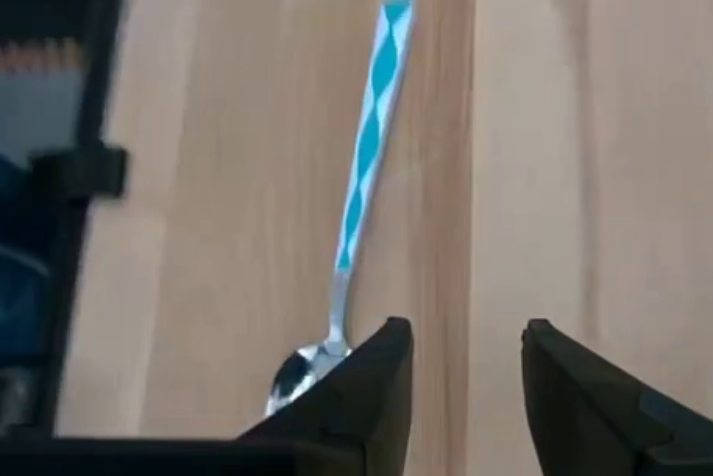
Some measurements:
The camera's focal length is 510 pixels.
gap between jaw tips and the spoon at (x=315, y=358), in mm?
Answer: ~107 mm.
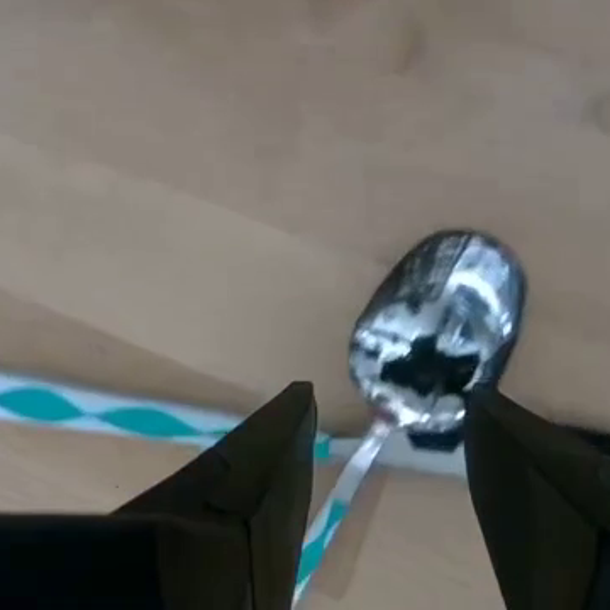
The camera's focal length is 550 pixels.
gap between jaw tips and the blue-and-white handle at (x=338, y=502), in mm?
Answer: ~61 mm.
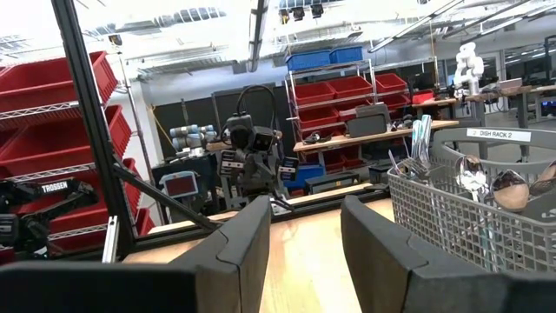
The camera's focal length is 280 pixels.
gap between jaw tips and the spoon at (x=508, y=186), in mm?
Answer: ~308 mm.
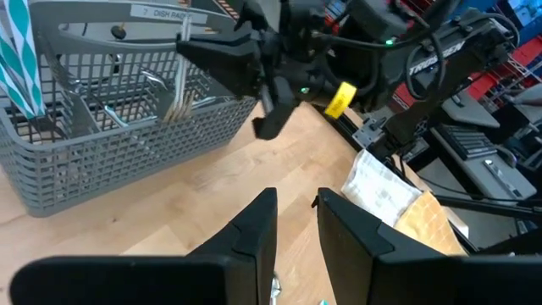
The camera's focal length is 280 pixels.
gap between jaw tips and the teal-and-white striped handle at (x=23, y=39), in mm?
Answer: ~240 mm.
